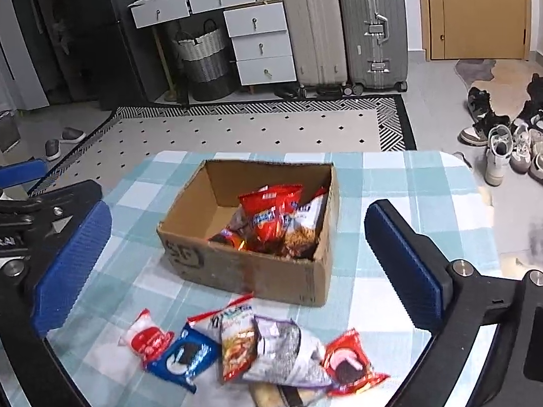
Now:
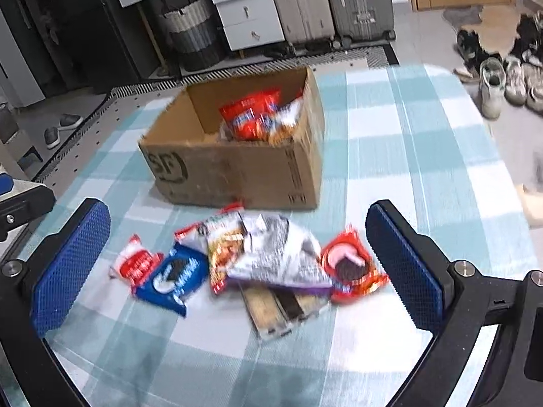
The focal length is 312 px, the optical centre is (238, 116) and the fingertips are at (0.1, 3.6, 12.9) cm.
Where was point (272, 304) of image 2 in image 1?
[276, 394]
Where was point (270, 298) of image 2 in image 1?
[275, 389]
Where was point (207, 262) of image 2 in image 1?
[220, 353]
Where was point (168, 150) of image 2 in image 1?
[188, 244]
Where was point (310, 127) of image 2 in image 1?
[329, 237]
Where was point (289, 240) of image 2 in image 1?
[300, 353]
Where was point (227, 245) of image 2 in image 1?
[240, 342]
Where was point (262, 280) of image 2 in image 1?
[272, 382]
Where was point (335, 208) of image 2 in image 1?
[340, 307]
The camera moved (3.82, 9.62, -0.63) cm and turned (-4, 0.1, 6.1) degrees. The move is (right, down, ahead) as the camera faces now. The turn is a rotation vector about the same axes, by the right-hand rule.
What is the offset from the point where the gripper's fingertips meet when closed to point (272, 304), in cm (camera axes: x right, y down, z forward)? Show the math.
In image 1: (276, 394)
Lens distortion: too large to triangulate
Estimated depth ≈ 26.5 cm
Right of the camera ≈ 3.4 cm
Down from the camera ≈ 18.5 cm
Offset = (right, down, depth) − fingertips = (3.4, 18.5, 26.5) − (0.1, 3.6, 12.9) = (3.3, 14.9, 13.6) cm
Between the fingers? no
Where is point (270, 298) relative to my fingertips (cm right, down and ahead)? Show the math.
In image 1: (275, 389)
Lens distortion: too large to triangulate
Estimated depth ≈ 27.1 cm
Right of the camera ≈ 3.3 cm
Down from the camera ≈ 18.1 cm
Offset = (right, down, depth) − fingertips = (3.3, 18.1, 27.1) − (0.1, 3.6, 12.9) = (3.2, 14.5, 14.2) cm
Between the fingers? no
